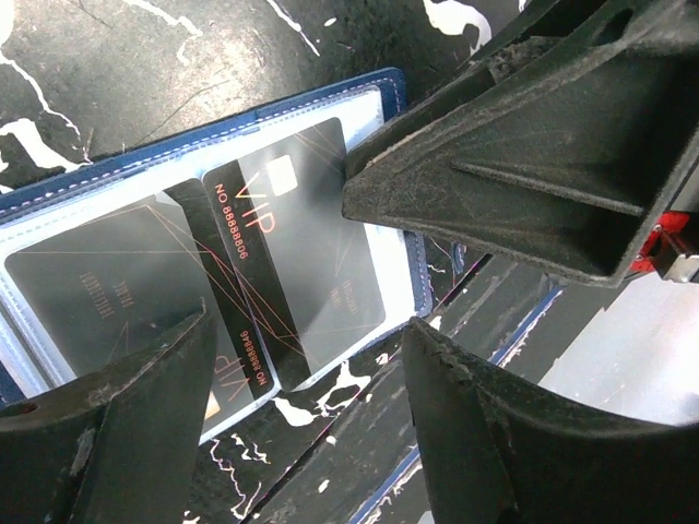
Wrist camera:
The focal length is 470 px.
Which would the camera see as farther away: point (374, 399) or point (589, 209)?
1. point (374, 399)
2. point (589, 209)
1. point (374, 399)
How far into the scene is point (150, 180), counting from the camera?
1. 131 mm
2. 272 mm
1. 131 mm
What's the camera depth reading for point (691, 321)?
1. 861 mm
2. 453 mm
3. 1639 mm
2. 453 mm
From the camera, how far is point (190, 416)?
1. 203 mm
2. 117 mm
2. 117 mm
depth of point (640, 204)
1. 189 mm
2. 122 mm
2. 122 mm
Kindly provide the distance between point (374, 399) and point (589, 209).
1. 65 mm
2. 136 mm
2. 136 mm
